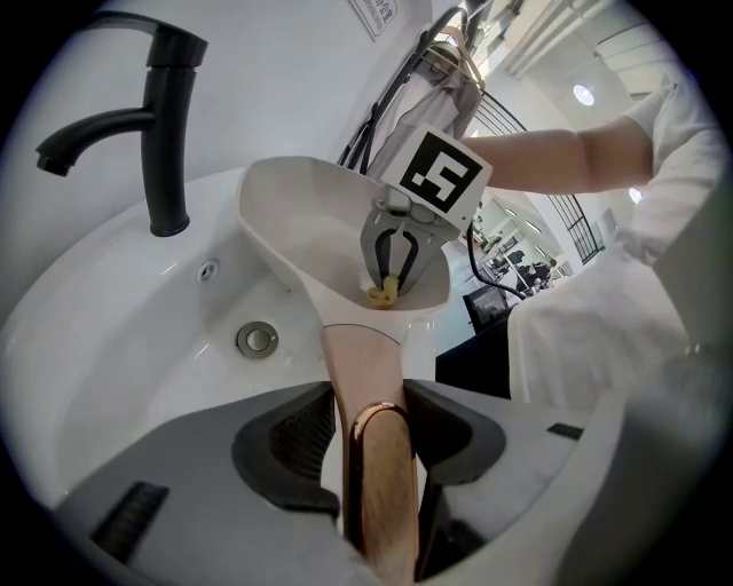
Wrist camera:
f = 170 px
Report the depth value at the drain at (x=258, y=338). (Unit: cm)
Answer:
22.7
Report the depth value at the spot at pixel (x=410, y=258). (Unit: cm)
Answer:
21.1
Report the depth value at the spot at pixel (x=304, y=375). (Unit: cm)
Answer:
22.7
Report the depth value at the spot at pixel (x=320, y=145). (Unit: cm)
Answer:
37.3
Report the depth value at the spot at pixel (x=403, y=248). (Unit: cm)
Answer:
25.5
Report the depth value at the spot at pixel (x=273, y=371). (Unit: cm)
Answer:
21.2
